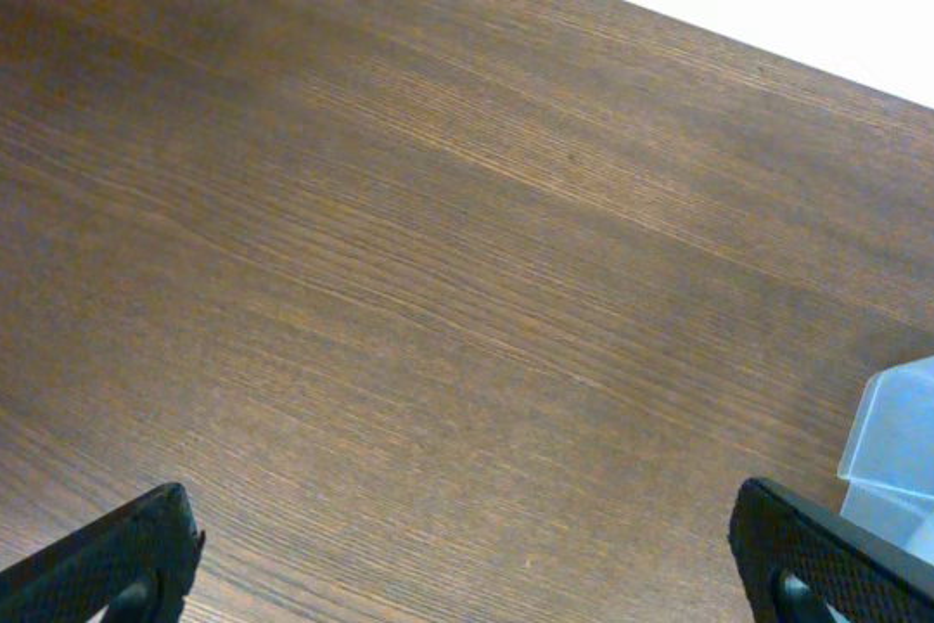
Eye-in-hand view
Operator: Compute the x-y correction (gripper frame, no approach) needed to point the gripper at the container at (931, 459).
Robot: 10.0 inches to the right, 5.3 inches down.
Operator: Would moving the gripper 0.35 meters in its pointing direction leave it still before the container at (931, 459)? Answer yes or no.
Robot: No.
